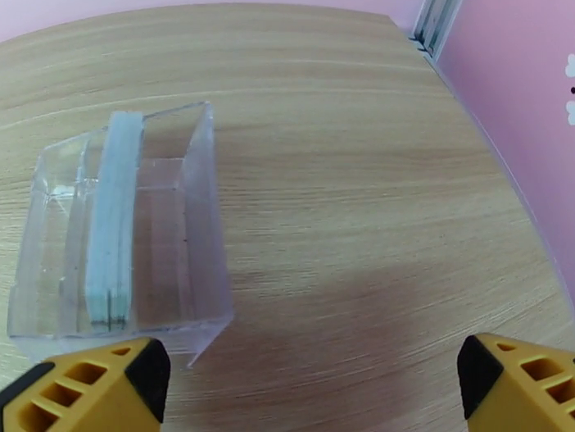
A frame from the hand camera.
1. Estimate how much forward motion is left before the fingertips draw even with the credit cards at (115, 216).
About 0.033 meters
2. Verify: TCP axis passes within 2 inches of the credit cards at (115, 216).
No
